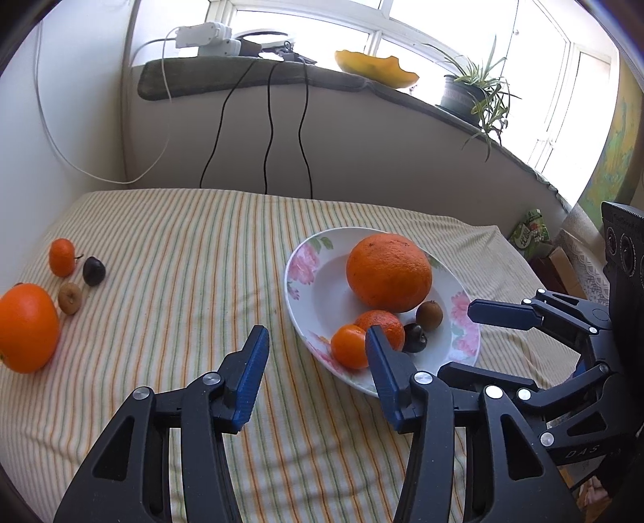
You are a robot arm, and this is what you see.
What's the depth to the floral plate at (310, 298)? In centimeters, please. 18.9 cm
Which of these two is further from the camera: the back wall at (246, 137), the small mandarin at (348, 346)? the back wall
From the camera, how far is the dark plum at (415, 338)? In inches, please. 6.8 in
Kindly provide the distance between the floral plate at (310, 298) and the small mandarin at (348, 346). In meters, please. 0.058 m
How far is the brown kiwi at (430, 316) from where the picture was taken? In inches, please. 7.8 in
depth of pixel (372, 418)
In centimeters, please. 14.4 cm
